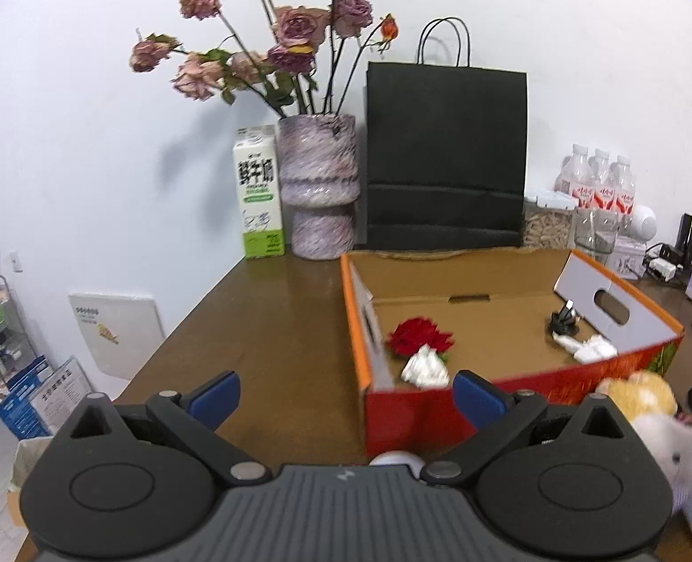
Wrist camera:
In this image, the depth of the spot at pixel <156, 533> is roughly 3.6 cm.
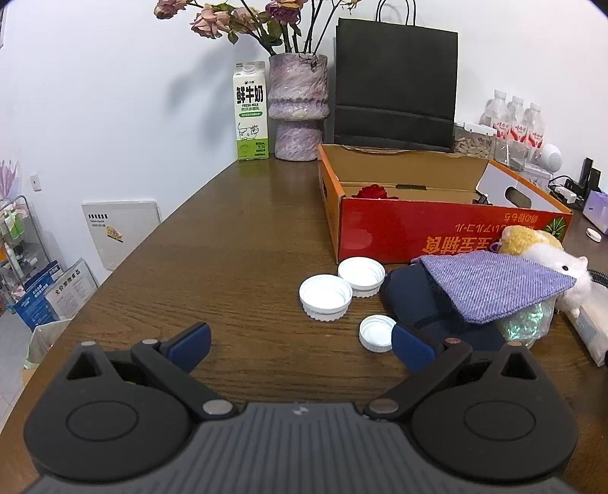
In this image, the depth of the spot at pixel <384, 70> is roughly 46.4 cm.
